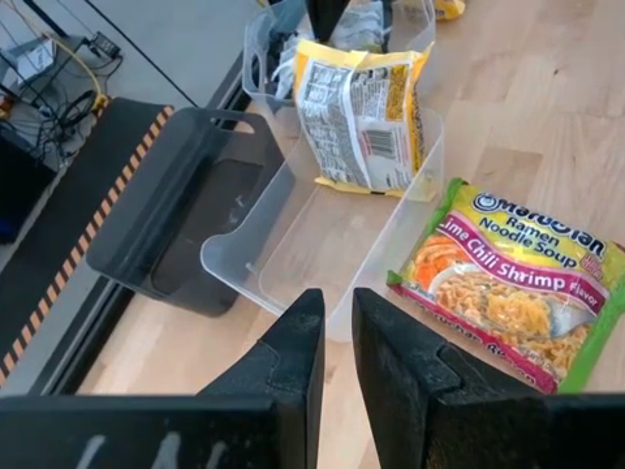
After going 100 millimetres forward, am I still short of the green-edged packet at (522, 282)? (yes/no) yes
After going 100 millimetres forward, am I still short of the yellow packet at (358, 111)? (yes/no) yes
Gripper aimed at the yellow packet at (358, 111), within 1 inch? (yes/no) no
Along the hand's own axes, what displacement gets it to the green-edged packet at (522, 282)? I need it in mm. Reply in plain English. The TCP reaches the green-edged packet at (522, 282) after a tool-frame translation of 139 millimetres right, 70 millimetres down and 162 millimetres forward.
